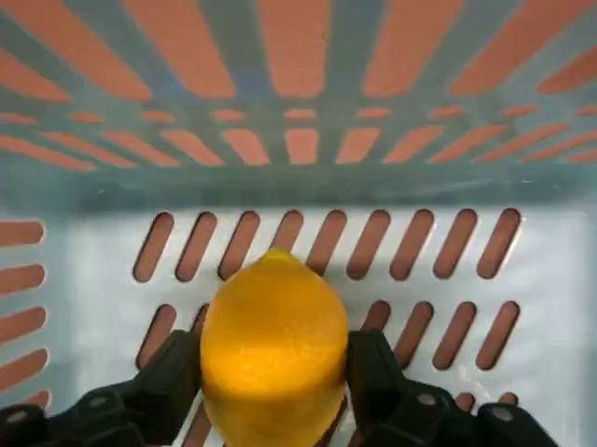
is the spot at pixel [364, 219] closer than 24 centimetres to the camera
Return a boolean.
True
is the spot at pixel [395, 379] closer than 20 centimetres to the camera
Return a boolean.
True
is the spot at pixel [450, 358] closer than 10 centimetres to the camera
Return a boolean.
False
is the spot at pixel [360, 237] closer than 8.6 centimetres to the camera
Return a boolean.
False
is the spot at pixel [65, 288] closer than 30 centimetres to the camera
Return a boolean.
True
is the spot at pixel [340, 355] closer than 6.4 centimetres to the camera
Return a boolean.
False
